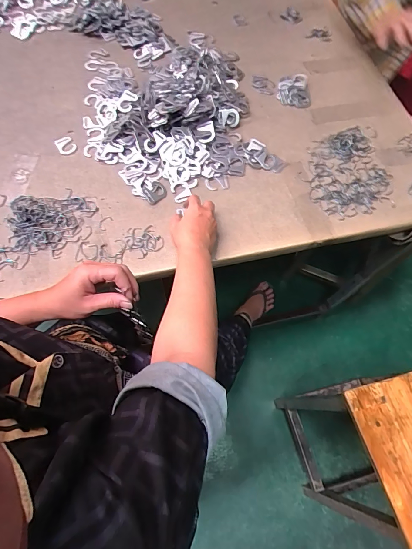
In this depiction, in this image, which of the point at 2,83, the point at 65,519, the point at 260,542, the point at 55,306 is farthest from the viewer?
the point at 260,542

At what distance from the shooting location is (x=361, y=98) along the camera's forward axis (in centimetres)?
74.9

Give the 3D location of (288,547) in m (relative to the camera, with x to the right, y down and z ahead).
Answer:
(0.271, 0.903, 1.083)

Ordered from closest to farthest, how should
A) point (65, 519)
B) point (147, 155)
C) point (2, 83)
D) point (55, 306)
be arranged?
point (65, 519)
point (55, 306)
point (147, 155)
point (2, 83)

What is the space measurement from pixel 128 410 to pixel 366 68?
0.927 m

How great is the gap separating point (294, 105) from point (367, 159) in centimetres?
21.0

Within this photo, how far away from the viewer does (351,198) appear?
2.089 feet

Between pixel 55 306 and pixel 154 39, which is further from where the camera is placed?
pixel 154 39

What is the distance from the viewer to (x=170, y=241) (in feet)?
1.903

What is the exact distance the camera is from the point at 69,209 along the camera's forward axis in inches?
23.81

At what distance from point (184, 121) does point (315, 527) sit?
51.28 inches

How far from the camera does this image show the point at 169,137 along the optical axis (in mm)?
645

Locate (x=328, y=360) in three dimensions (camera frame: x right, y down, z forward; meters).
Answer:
(0.492, 0.345, 1.314)

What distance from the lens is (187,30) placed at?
824mm

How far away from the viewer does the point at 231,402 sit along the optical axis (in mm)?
1216

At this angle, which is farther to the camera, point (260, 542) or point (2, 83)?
point (260, 542)

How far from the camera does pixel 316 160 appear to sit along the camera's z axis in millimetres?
677

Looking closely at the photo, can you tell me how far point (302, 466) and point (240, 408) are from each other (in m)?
0.294

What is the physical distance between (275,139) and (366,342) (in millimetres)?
1012

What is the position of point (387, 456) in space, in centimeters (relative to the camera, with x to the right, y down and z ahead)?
(33.6, 33.7, 60.6)

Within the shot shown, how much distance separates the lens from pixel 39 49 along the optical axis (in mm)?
811

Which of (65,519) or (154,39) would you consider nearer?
(65,519)

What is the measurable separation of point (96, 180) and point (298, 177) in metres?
0.399
